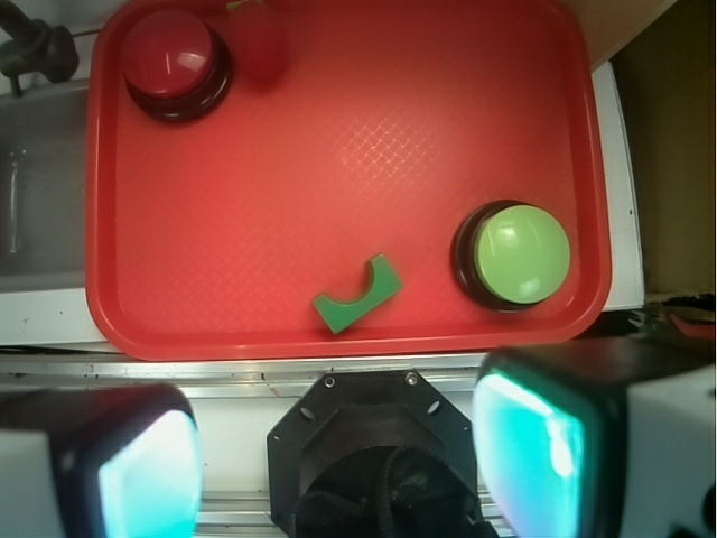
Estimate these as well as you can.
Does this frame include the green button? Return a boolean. True
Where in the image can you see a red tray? (335, 136)
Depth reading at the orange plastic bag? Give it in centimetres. Not in this picture
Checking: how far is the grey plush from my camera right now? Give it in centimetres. Not found
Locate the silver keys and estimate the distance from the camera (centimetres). Not in view
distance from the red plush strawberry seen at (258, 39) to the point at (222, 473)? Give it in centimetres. Approx. 32.9 centimetres
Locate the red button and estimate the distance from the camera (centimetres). (171, 62), 26.1 centimetres
